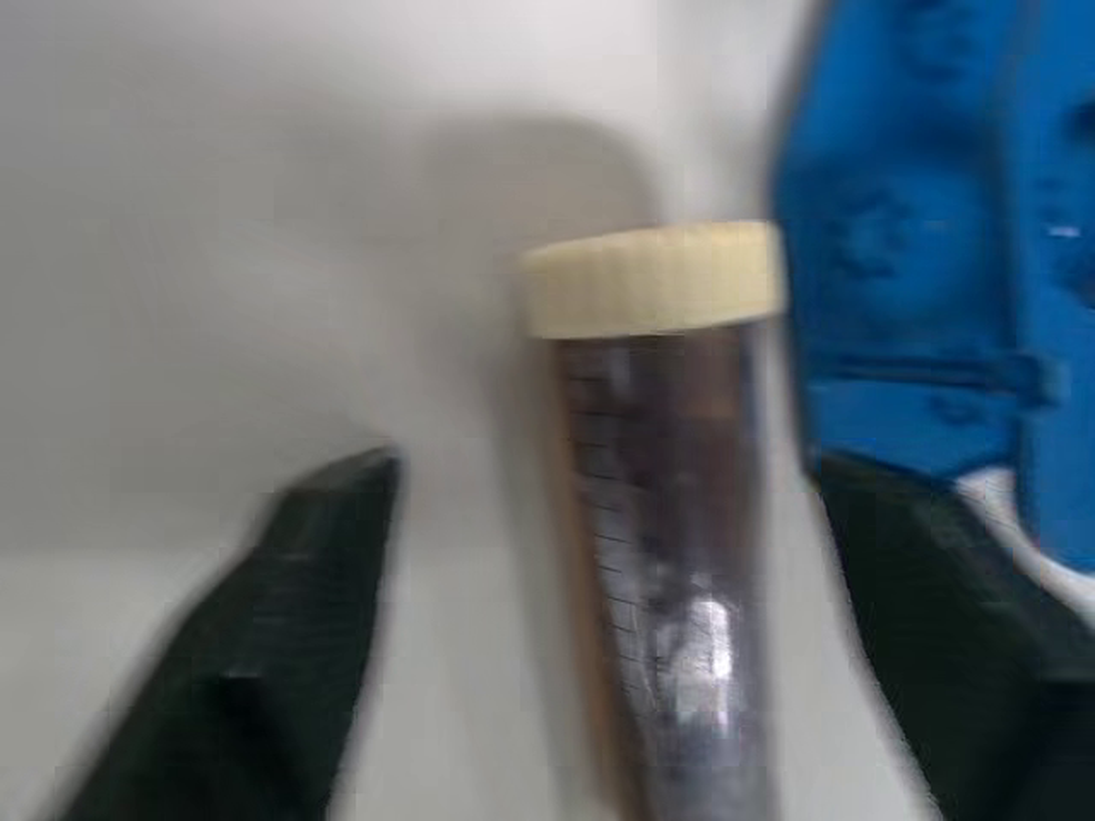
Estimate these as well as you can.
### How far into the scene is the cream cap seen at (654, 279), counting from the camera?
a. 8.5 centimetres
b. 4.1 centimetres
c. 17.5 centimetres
a. 8.5 centimetres

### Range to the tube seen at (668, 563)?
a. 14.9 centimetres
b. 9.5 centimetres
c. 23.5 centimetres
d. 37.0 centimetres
b. 9.5 centimetres

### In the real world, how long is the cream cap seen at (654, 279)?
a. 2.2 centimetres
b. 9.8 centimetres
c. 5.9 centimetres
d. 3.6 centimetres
d. 3.6 centimetres

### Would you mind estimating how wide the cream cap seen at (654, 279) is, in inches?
0.5 inches

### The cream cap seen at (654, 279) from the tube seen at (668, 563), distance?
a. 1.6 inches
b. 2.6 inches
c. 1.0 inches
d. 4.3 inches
a. 1.6 inches

